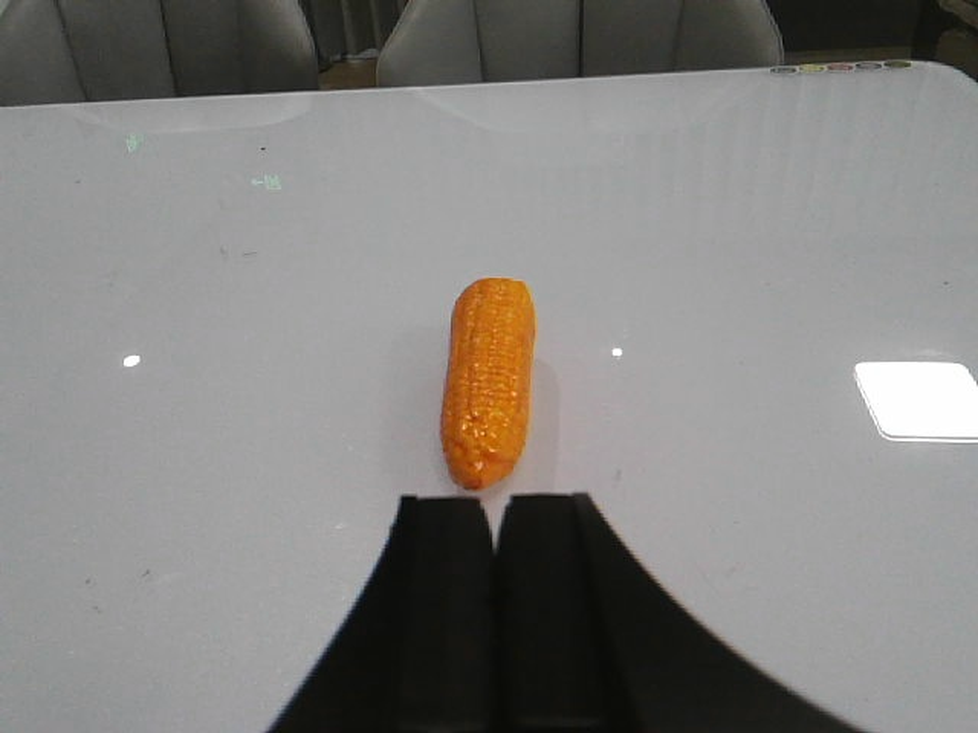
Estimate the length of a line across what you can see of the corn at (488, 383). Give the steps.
Real size ≈ 3.7 cm
Endpoints: (446, 379), (528, 387)
Apparent size = √((528 - 446)² + (387 - 379)²) = 82 px
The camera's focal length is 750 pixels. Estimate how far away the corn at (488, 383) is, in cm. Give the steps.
Depth = focal length · real size / apparent size = 750 · 3.7 / 82 = 33.8 cm
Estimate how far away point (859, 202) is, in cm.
53.4
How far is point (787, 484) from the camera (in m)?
0.324
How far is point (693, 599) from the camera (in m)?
0.282
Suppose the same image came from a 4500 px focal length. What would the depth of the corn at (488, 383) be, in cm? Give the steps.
Depth = focal length · real size / apparent size = 4500 · 3.7 / 82 = 203.0 cm
